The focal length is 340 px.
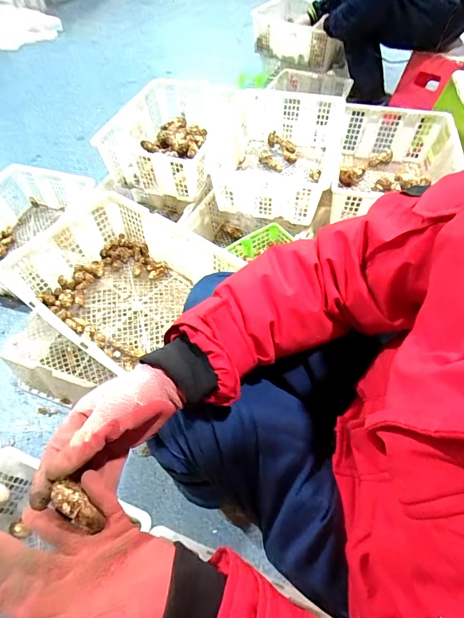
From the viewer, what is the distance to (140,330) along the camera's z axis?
32.25 inches

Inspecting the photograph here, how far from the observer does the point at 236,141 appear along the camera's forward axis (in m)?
1.329

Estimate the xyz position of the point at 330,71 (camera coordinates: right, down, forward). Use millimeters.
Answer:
(452, -1091, 1553)

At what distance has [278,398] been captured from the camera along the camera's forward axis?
1.361ft

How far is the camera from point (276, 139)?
1.168 meters

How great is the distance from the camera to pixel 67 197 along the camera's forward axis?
1198mm

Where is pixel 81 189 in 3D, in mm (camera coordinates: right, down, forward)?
(-524, -415, 1174)

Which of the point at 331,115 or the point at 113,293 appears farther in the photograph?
the point at 331,115

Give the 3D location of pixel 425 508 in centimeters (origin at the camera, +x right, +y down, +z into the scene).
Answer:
(9.3, 9.5, 16.2)

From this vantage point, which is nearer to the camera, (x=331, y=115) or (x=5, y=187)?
(x=331, y=115)

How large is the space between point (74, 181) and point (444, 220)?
1.237 m

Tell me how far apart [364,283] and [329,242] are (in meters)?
0.059

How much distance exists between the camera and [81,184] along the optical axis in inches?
46.40

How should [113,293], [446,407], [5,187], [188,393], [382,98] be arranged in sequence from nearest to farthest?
1. [446,407]
2. [188,393]
3. [113,293]
4. [5,187]
5. [382,98]

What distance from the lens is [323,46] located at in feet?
4.898

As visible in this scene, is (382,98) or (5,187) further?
(382,98)

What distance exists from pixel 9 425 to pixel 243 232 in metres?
0.898

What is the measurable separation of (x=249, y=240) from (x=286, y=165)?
0.419 m

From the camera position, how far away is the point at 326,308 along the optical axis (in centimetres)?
37.0

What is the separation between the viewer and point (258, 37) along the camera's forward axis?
163.0 centimetres

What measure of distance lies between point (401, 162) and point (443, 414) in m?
1.248

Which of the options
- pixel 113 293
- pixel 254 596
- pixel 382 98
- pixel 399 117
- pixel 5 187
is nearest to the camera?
pixel 254 596

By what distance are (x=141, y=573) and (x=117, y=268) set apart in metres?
0.768
